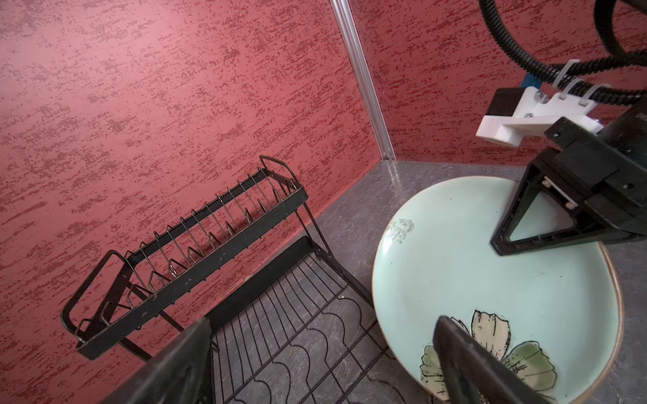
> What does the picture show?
A robot gripper on the right is at a pale green plate with a flower design, next to a black dish rack on a grey surface with red patterned walls behind.
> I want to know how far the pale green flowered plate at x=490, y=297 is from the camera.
Around 0.203 m
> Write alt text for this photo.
A pale green flowered plate at a black robot gripper beside an empty black dish rack, against red walls.
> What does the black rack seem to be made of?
The black rack seems to be made of metal, with thin wire bars.
